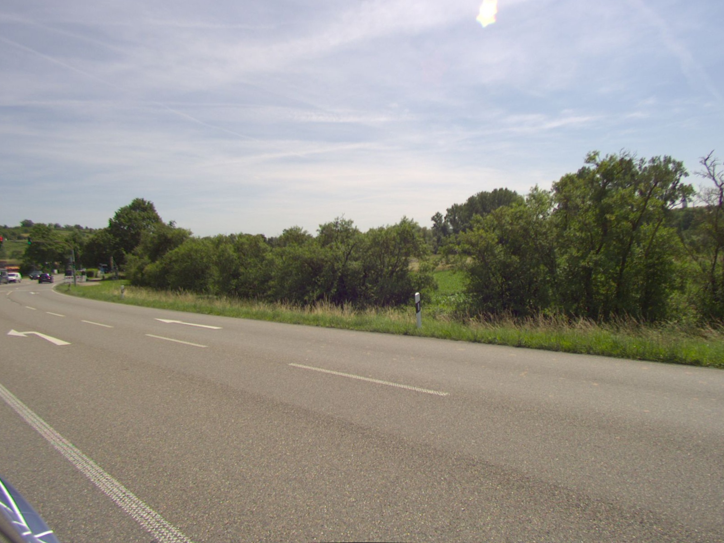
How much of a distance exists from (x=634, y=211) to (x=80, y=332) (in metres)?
17.1

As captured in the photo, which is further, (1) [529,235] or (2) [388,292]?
(2) [388,292]

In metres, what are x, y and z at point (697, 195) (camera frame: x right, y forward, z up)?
(10.53, 14.08, 2.31)

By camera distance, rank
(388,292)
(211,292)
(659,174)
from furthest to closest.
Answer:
(211,292) > (388,292) > (659,174)

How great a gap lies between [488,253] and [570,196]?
11.4 feet

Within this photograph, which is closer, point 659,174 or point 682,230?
point 659,174

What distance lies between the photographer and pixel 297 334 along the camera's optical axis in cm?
1176

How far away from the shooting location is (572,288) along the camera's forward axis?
49.2 feet

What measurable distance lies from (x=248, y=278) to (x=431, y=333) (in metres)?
21.9

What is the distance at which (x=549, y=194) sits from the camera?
60.9ft

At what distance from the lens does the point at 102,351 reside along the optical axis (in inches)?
364

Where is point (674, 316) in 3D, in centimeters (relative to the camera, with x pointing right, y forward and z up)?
(1022, 1469, -145)

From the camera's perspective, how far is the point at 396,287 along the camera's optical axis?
21.8m

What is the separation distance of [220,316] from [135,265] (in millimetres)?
54655

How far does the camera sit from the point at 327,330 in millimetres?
12634

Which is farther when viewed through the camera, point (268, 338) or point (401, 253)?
point (401, 253)

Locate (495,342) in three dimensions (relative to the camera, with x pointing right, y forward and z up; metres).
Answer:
(2.81, 9.49, -1.45)

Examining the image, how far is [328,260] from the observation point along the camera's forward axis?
22.7 meters

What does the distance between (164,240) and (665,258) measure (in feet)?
146

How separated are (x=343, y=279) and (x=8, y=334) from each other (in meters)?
14.6

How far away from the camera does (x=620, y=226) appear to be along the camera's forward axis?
52.2 ft

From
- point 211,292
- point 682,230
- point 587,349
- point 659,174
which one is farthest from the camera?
point 211,292

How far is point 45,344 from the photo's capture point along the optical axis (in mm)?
10470
